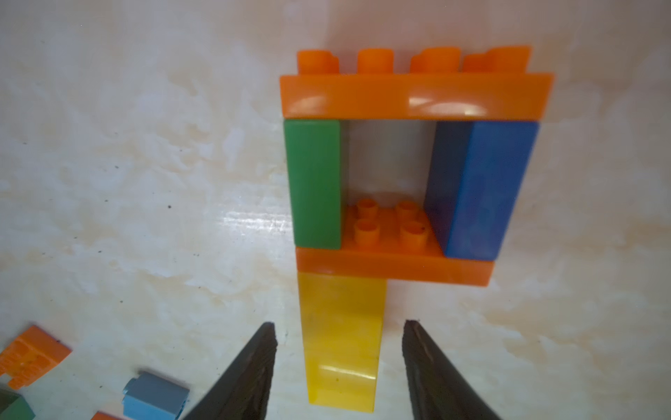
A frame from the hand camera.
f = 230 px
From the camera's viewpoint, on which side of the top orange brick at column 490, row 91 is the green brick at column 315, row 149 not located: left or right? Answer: right
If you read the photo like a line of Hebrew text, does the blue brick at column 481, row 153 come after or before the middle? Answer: before
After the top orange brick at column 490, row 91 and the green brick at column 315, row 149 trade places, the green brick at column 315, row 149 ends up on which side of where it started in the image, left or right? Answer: right
